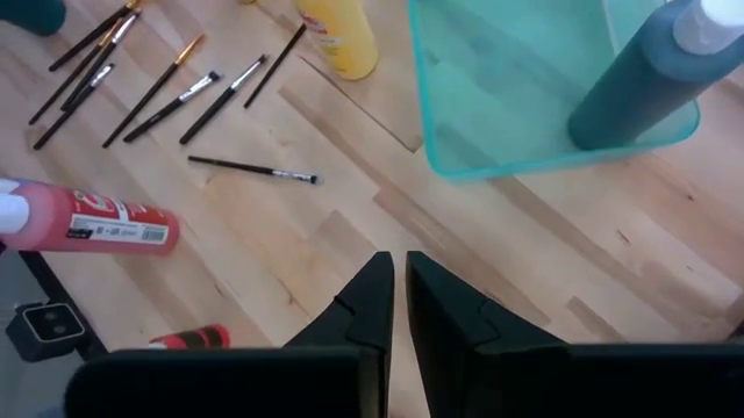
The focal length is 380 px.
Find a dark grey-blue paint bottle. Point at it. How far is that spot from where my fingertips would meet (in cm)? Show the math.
Where the fingertips would meet: at (406, 272), depth ≈ 10.9 cm
Dark grey-blue paint bottle: at (682, 52), depth ≈ 19.0 cm
Ahead = object depth - fingertip depth = 19.0 - 10.9 = 8.1 cm
Right of the fingertips ≈ 14.9 cm
Down from the fingertips ≈ -9.7 cm
Distance = √(ahead² + right² + down²) = √(8.1² + 14.9² + (-9.7)²) = 19.5 cm
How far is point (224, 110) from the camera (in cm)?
40.8
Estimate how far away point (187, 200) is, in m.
0.400
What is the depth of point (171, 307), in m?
0.385
